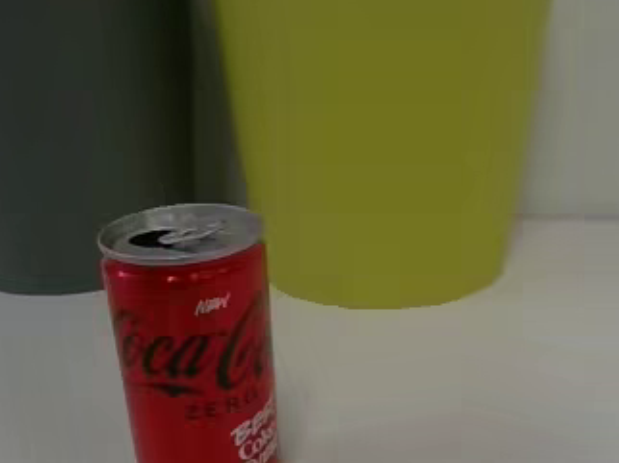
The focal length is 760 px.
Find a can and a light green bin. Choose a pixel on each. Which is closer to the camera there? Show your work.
Can: pixel (193, 367), depth ≈ 22.9 cm
Light green bin: pixel (387, 47), depth ≈ 34.9 cm
Comparison: 22.9 < 34.9
Closer: can
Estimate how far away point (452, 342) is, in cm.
38.6
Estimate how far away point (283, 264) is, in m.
0.440
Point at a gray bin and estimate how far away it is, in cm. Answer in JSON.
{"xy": [37, 68], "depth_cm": 39.6}
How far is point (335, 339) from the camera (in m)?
0.396
